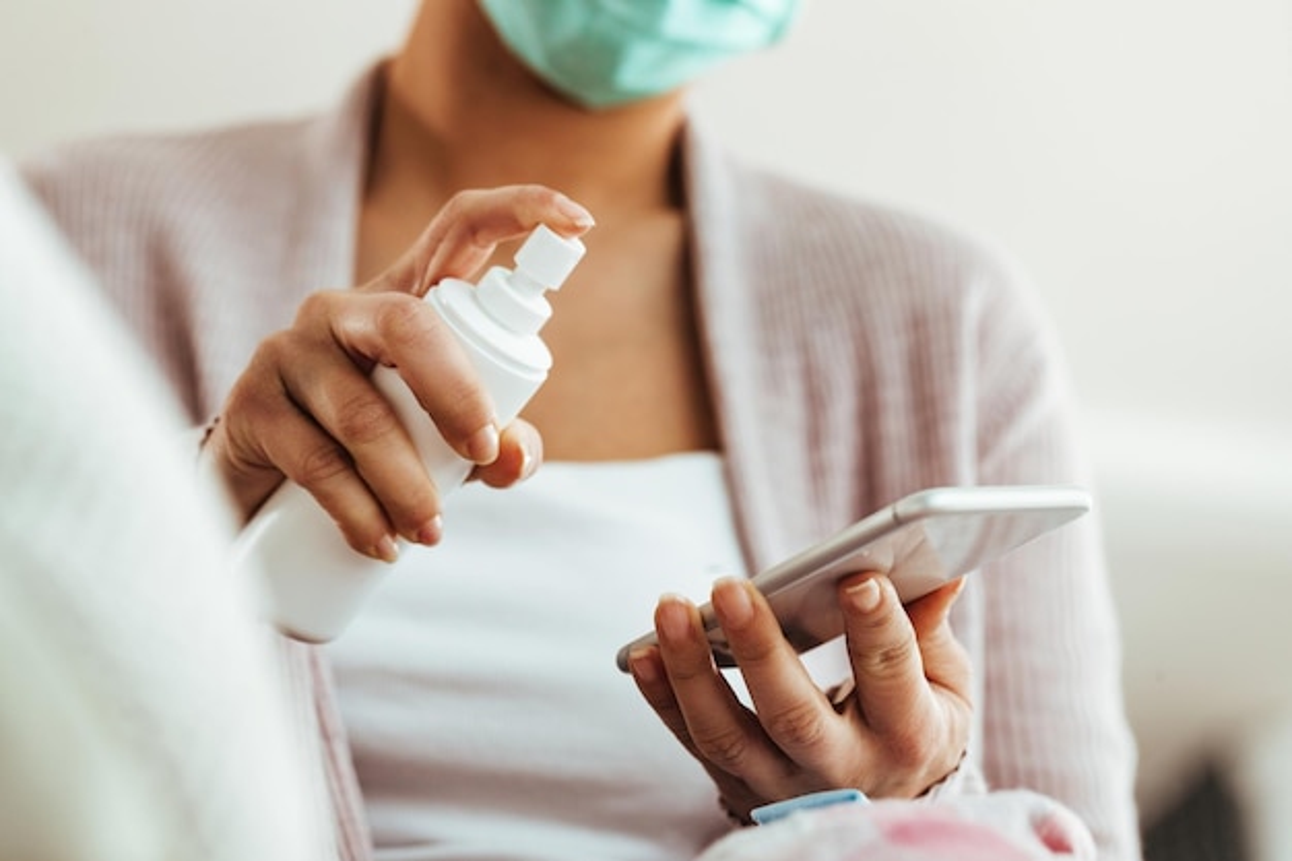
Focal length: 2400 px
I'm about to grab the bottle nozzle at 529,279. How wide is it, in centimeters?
1.8 centimeters

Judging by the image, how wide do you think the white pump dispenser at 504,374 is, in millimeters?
35 millimeters

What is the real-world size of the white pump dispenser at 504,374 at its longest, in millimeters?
133 millimeters

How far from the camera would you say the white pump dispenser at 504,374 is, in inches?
25.5 inches

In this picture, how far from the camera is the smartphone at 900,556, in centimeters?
62.9 centimeters

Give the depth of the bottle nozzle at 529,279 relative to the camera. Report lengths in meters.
0.652 meters

